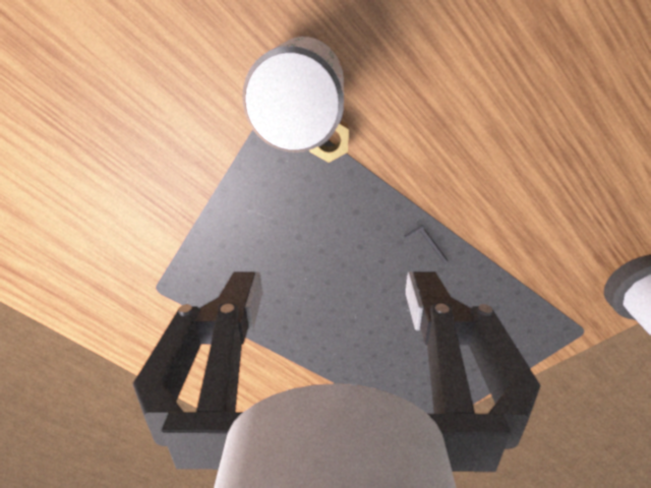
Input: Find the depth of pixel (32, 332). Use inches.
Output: 58.7 inches
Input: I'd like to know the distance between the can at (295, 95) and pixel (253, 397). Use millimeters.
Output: 524 millimeters
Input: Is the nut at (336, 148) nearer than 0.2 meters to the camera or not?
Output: no
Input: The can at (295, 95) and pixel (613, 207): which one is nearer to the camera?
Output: the can at (295, 95)
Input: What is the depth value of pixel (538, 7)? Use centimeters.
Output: 32.9 centimeters
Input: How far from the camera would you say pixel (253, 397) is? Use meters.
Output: 0.632 meters
